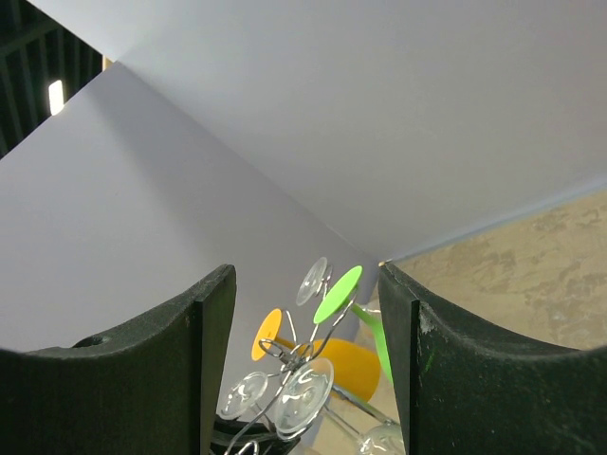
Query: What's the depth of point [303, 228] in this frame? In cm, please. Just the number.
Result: 107
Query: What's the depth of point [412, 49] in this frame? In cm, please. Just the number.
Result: 63
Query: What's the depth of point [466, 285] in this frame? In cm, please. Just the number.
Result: 76
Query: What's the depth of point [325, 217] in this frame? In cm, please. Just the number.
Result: 110
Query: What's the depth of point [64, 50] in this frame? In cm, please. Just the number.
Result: 268
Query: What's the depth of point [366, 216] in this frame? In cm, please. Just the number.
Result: 102
